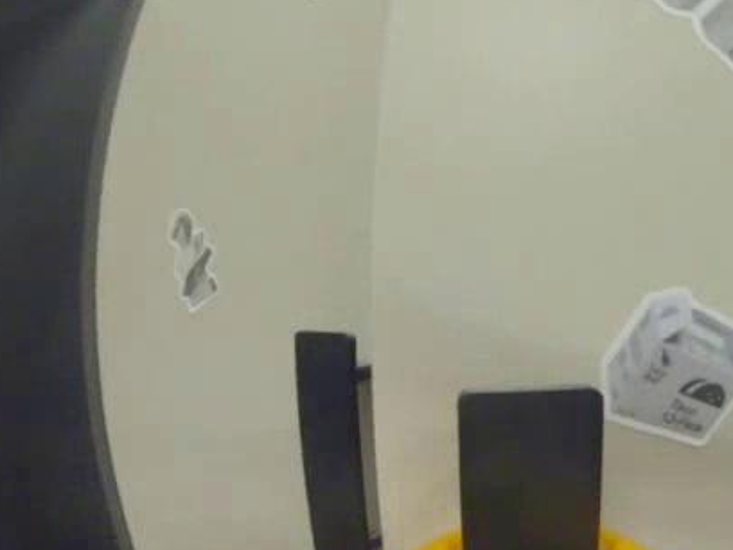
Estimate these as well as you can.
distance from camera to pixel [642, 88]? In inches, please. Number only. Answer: 5.6
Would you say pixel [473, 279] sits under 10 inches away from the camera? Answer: Yep
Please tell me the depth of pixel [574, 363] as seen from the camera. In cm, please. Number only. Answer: 14.8
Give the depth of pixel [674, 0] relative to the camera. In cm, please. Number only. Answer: 13.9
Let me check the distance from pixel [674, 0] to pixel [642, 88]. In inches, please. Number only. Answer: 1.5
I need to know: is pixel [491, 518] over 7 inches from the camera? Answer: Nope
